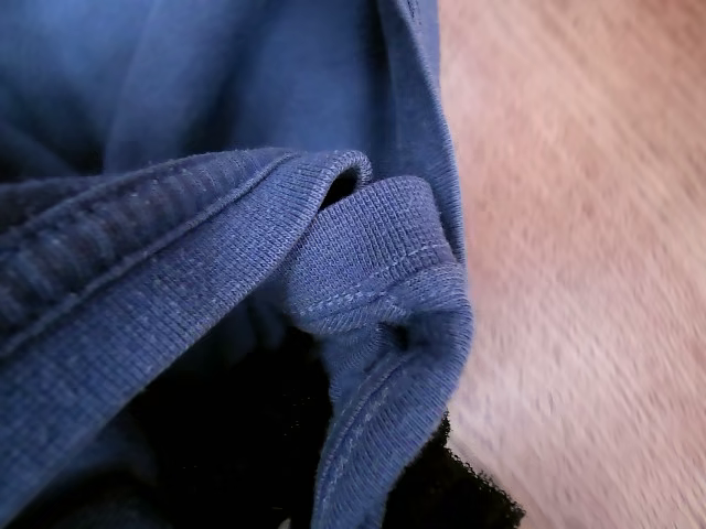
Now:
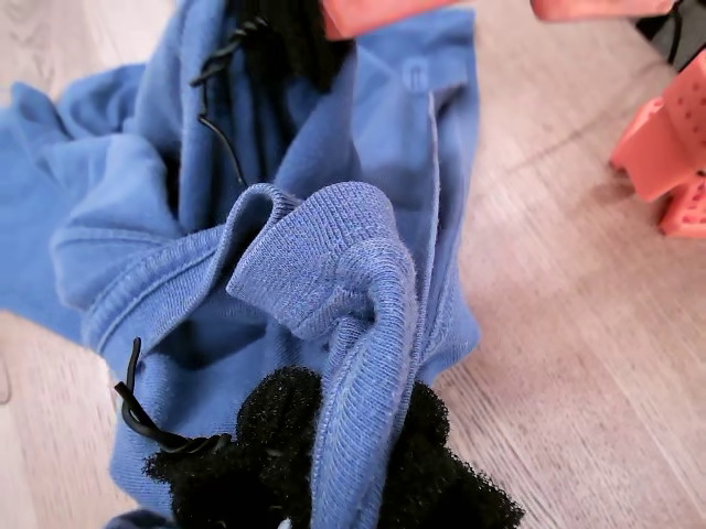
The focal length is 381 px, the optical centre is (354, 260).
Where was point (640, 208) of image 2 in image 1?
out of view
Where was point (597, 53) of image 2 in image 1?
out of view
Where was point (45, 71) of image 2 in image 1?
out of view
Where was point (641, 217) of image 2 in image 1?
out of view
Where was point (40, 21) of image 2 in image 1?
out of view
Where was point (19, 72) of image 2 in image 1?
out of view
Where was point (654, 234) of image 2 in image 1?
out of view
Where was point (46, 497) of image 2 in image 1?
out of view
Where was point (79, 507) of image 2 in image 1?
out of view
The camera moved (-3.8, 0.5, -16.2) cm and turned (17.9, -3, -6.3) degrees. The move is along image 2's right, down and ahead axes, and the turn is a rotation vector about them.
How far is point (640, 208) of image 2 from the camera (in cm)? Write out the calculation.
Match in image 1: out of view, so can't triangulate
Depth by eye ≈ 27.6 cm
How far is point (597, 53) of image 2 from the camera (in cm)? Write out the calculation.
Match in image 1: out of view, so can't triangulate
Depth by eye ≈ 33.0 cm
